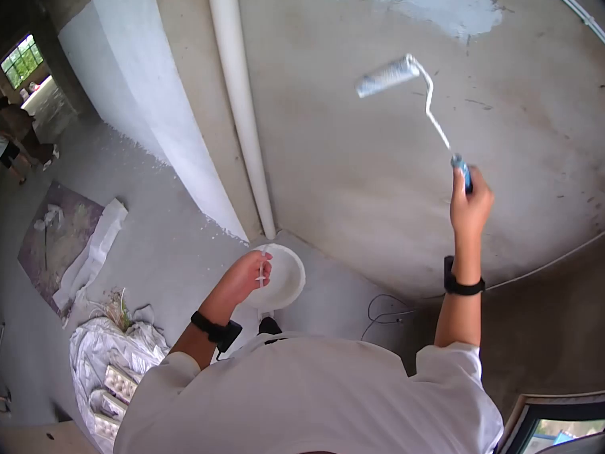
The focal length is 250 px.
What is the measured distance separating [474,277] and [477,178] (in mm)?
175

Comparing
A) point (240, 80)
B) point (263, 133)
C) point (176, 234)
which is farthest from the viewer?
point (176, 234)

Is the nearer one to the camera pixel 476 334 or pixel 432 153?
pixel 476 334

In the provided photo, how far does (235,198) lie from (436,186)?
2.942 ft

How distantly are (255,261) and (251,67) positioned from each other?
548 mm

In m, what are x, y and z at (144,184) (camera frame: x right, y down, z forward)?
(-1.354, -0.362, 1.764)

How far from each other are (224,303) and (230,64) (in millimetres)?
629

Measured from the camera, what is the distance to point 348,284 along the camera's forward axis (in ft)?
5.130

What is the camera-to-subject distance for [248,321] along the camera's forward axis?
1.234 meters

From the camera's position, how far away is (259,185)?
1144 mm

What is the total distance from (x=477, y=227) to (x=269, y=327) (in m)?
1.200

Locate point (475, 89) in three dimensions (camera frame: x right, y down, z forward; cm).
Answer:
(36.5, -28.6, 35.9)

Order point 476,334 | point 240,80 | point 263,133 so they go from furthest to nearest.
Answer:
point 263,133
point 240,80
point 476,334

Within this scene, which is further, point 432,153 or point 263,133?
point 263,133

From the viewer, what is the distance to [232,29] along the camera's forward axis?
46.6 centimetres

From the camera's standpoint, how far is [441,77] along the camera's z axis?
0.388 metres

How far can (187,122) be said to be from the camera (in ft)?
2.286

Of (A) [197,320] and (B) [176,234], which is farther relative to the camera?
(B) [176,234]

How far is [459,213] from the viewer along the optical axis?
346 millimetres

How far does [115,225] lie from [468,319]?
208.8 cm

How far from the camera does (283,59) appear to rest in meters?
0.519

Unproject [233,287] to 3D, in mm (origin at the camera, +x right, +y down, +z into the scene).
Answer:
(-126, 111, 426)

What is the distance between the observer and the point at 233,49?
1.729 ft
